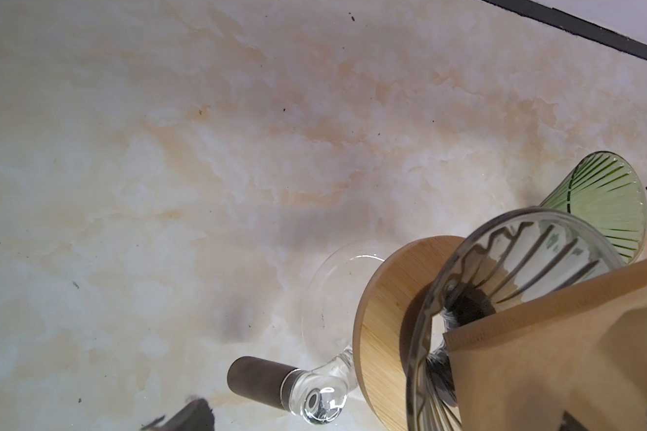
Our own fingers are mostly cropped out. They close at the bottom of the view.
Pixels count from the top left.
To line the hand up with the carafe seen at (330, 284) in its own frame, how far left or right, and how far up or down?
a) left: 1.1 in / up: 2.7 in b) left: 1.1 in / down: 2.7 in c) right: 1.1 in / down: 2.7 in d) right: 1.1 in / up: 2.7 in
b
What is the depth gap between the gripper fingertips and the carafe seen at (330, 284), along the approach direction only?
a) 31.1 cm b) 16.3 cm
b
